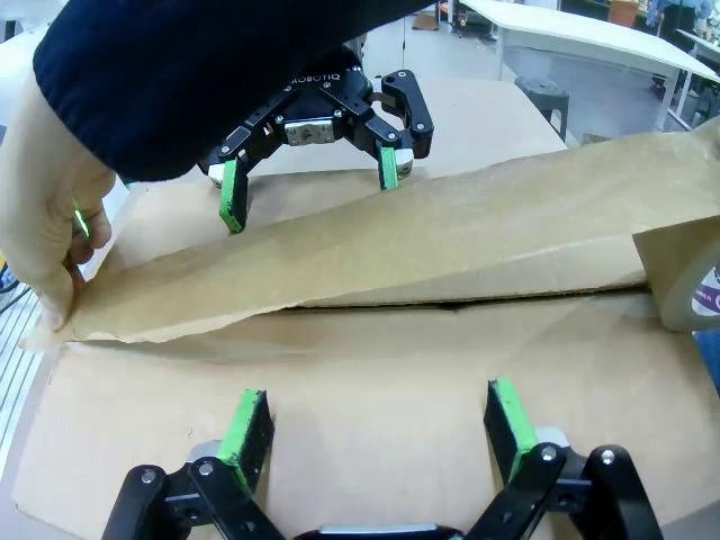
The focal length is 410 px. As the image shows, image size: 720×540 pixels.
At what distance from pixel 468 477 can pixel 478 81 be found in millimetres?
718

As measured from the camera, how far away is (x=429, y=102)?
59.5 cm

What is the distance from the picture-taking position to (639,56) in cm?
110.1

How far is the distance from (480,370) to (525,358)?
0.020 meters

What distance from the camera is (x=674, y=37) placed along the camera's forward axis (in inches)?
117.36

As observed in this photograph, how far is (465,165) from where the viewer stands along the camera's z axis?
46.0cm

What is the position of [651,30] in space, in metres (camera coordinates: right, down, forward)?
(3.427, -2.910, 3.231)

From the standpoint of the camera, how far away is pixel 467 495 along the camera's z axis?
4.61 inches

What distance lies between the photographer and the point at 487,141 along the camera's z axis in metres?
0.504

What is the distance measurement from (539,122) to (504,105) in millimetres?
69

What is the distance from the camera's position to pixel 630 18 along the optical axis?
339.9 cm

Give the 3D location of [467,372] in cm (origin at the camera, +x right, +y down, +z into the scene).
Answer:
(4.1, 3.6, 15.1)

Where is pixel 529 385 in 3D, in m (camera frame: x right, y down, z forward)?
(0.065, 0.041, 0.144)

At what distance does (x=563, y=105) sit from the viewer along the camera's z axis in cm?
172.9

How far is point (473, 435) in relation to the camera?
0.435ft
